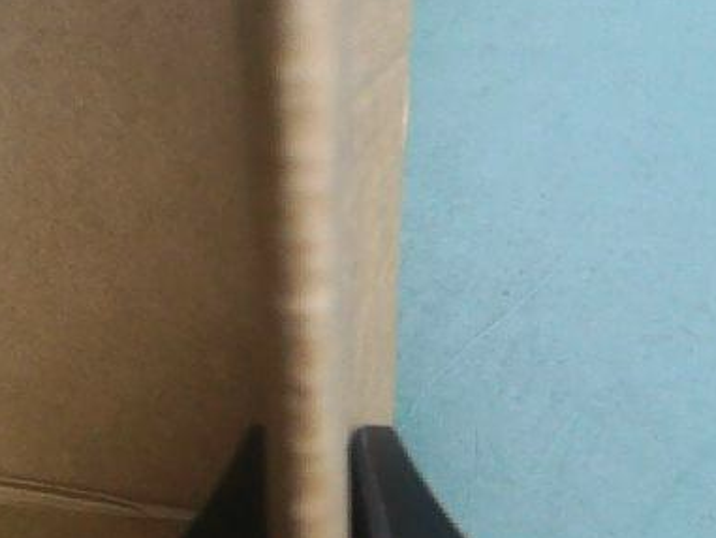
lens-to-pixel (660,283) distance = 36 centimeters
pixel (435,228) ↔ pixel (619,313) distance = 8 centimeters
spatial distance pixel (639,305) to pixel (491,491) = 9 centimeters
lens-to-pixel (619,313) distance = 35 centimeters
